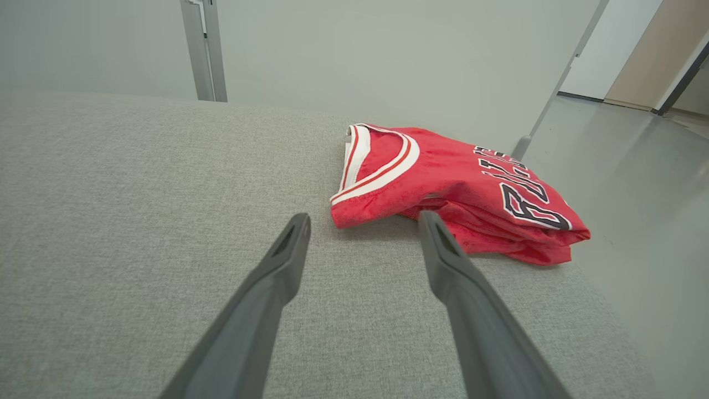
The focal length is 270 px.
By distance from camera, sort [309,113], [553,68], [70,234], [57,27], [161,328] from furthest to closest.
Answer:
1. [553,68]
2. [57,27]
3. [309,113]
4. [70,234]
5. [161,328]

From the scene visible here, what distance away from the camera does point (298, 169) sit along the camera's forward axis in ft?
0.974

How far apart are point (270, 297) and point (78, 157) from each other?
0.310 meters

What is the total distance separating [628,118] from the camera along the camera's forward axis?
2.724m

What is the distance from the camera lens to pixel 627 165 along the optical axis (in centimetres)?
173.2

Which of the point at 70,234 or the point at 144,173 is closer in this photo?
the point at 70,234

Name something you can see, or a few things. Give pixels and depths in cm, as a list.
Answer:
- floor [637, 167]: 173.4 cm

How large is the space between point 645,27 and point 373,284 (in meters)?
4.242

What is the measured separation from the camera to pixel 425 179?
21.9cm

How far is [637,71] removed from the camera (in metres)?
2.850

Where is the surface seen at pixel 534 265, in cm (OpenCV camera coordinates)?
(16.8, 6.1, 25.4)

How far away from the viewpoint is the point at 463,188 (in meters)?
0.215

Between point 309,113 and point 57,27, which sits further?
point 57,27

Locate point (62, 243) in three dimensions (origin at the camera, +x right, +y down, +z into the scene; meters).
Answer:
(-0.207, 0.030, 0.186)

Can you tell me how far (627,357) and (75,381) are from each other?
14.63 inches

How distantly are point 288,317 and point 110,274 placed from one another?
12.2 centimetres

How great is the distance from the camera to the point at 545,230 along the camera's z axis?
233 mm

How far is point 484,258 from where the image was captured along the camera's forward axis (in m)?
0.248
